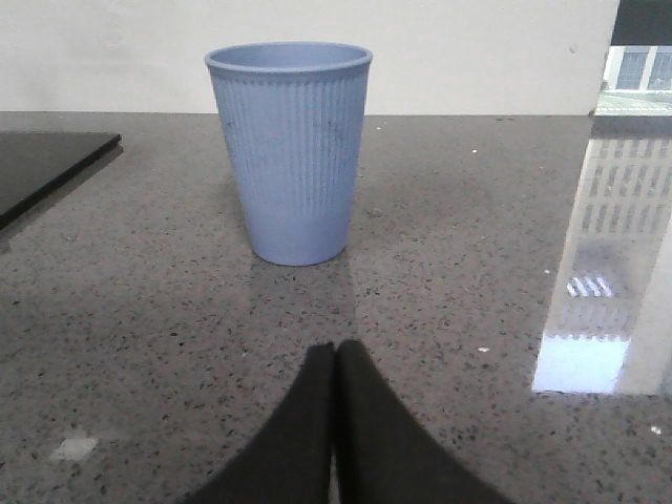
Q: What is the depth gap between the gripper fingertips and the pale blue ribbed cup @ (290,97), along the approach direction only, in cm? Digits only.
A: 13.6
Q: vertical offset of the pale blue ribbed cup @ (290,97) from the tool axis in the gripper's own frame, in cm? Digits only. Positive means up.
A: 5.1
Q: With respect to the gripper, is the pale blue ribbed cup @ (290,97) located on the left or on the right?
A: left
